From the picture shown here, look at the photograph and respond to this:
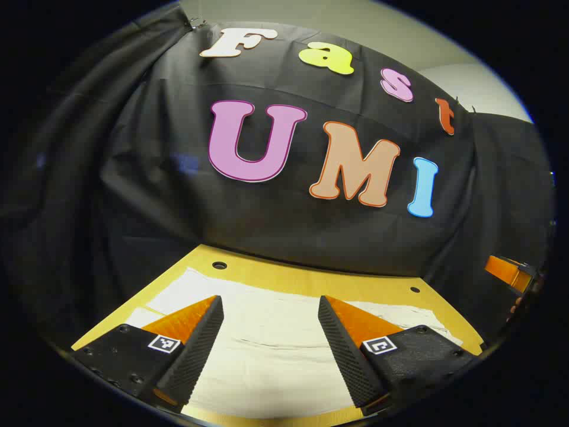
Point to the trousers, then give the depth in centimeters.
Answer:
[274,350], 26.8 centimeters

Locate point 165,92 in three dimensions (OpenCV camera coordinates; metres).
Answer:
(-0.463, -0.555, 0.493)

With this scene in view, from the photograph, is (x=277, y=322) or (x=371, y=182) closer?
(x=277, y=322)

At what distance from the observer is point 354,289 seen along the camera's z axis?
615mm

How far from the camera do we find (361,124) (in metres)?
0.579

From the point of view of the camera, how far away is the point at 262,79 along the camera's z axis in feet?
1.705

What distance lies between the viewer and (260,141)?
57.6 cm

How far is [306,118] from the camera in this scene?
1.851 feet

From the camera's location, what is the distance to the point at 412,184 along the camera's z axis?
64.7 cm

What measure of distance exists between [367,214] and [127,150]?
3.314ft

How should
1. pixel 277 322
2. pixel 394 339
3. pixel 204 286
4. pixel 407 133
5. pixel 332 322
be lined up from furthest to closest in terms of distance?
pixel 407 133 → pixel 204 286 → pixel 277 322 → pixel 332 322 → pixel 394 339

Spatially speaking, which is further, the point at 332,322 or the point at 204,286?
the point at 204,286

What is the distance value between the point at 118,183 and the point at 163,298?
575 millimetres

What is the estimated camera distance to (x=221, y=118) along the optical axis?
547mm

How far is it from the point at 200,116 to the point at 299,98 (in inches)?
13.81

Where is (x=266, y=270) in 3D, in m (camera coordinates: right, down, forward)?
(-0.065, 0.239, 0.667)

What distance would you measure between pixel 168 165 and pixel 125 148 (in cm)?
25.0

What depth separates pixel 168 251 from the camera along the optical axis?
0.674 meters
